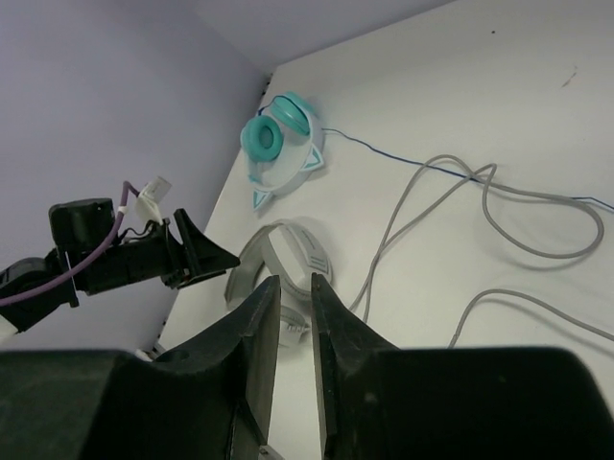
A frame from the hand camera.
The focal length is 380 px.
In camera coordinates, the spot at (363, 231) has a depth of 51.8 centimetres.
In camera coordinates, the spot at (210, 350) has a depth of 7.6 centimetres.
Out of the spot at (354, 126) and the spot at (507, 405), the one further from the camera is the spot at (354, 126).
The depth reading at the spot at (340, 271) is 51.9 centimetres.
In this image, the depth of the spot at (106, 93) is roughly 74.4 centimetres.
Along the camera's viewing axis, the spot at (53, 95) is 68.8 centimetres out.
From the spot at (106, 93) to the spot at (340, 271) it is 59.6 centimetres.
